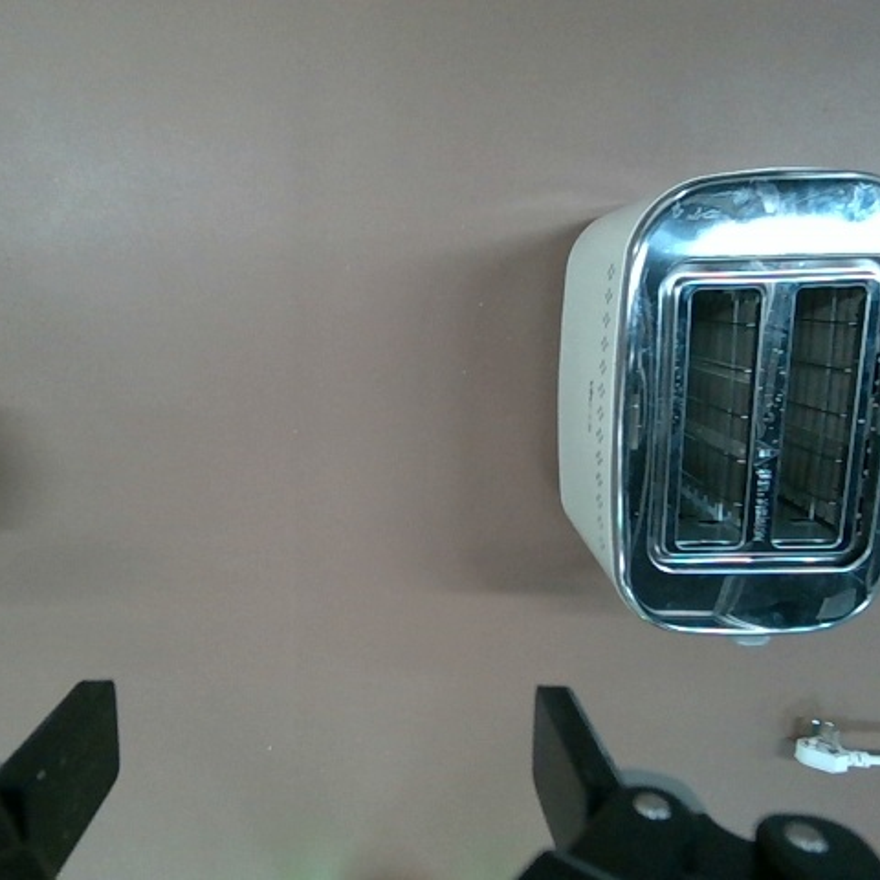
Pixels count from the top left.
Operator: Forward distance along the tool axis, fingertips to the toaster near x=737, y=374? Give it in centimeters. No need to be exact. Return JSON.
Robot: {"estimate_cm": 24}
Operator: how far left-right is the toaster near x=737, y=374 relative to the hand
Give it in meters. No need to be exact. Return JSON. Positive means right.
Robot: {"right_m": 0.21}
